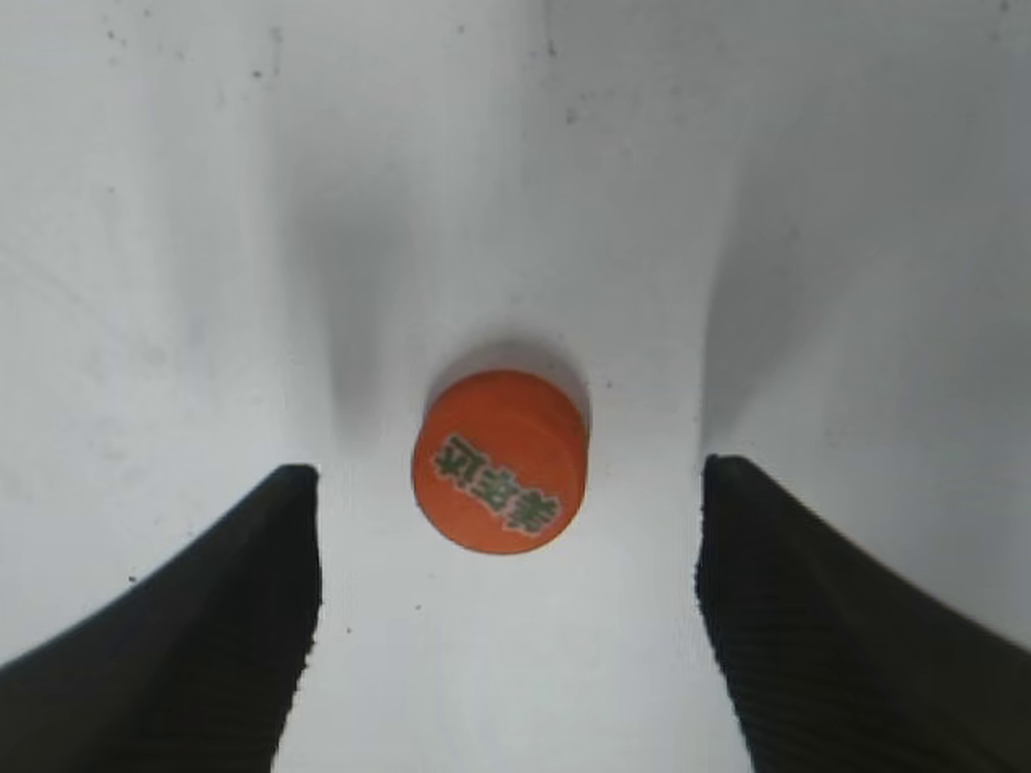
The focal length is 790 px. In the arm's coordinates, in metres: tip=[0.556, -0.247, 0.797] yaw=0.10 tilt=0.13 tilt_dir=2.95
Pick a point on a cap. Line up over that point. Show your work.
Cap: at (501, 461)
Where the gripper would land: (515, 502)
Offset right in the image ~ -0.002 m
Offset up in the image ~ 0.007 m
Image right, in the arm's axes = (cos(yaw), sin(yaw)) = (cos(0.10), sin(0.10)) = (0.995, 0.100)
Image up, in the arm's axes = (-sin(yaw), cos(yaw)) = (-0.100, 0.995)
Move = offset right * image right + offset up * image up = -0.002 * (0.995, 0.100) + 0.007 * (-0.100, 0.995) = (-0.003, 0.007) m
Goal = tip + move = (0.556, -0.247) + (-0.003, 0.007) = (0.553, -0.240) m
Length of the move = sqrt((-0.003)**2 + 0.007**2) = 0.008 m
Lined up before the move (within 0.02 m)? 0.008 < 0.02, so yes
